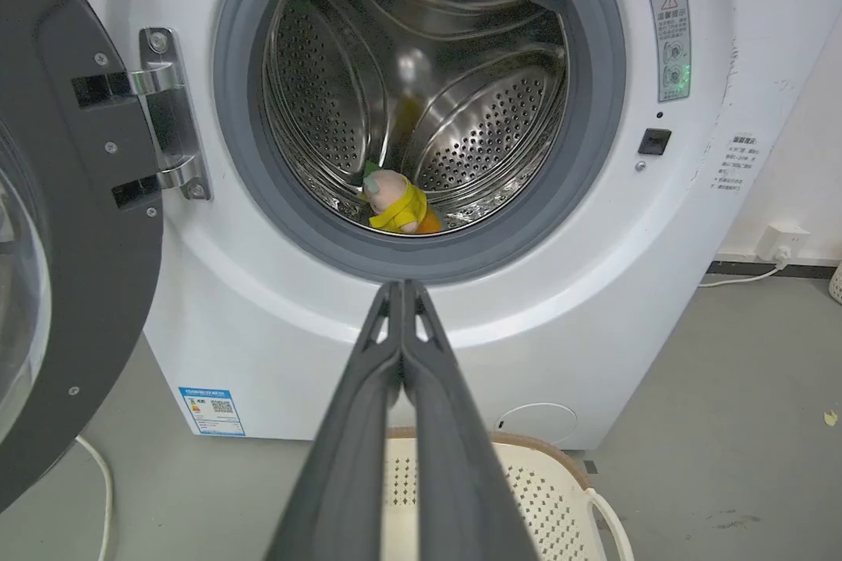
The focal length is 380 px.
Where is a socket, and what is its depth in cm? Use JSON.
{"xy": [787, 236], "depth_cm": 94.0}
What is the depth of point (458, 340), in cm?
44.9
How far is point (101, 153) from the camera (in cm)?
26.2
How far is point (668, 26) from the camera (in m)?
0.278
